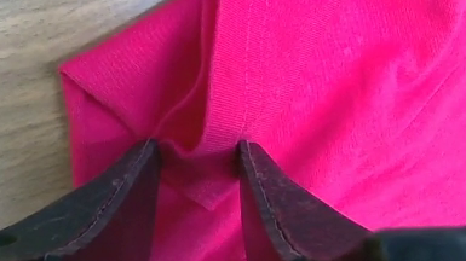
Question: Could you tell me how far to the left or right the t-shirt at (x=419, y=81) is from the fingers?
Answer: right: 3 inches

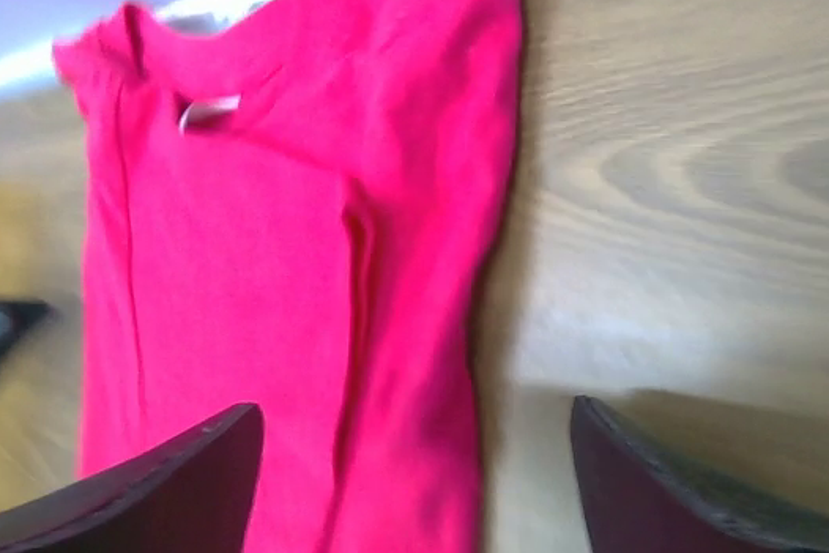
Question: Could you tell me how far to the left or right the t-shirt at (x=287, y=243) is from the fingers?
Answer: left: 2 inches

